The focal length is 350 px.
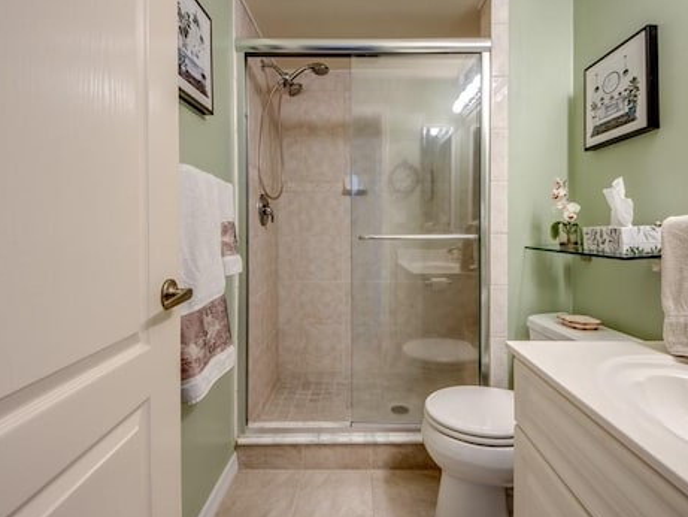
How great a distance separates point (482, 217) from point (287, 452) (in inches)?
55.6

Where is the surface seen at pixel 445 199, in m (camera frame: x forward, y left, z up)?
(1.78, -0.52, 0.31)

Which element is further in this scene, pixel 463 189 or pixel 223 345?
pixel 463 189

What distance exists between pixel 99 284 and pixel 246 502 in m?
1.32

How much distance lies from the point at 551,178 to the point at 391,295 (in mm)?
953

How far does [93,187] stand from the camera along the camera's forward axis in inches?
20.3

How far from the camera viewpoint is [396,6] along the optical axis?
1722 millimetres

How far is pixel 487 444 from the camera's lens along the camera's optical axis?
1.14m

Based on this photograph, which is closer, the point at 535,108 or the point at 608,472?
the point at 608,472

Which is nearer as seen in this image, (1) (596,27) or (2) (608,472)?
(2) (608,472)

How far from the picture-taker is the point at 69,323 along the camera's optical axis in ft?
1.59

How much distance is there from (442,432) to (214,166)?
130 centimetres

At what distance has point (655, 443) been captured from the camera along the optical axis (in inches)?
19.9

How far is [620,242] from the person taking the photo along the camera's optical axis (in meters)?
1.07

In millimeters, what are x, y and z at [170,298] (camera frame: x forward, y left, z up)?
(715, 344, -76)

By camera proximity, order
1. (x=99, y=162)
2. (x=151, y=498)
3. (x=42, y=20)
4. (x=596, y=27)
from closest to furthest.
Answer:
1. (x=42, y=20)
2. (x=99, y=162)
3. (x=151, y=498)
4. (x=596, y=27)

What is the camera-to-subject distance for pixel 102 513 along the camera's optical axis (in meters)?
0.56

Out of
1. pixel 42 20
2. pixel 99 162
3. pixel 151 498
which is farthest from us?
pixel 151 498

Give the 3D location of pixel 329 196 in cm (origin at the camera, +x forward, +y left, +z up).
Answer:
(248, 10, 45)

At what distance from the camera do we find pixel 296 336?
98.9 inches

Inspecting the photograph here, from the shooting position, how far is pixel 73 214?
1.58 ft

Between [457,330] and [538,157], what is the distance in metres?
0.92

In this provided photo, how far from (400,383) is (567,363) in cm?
119
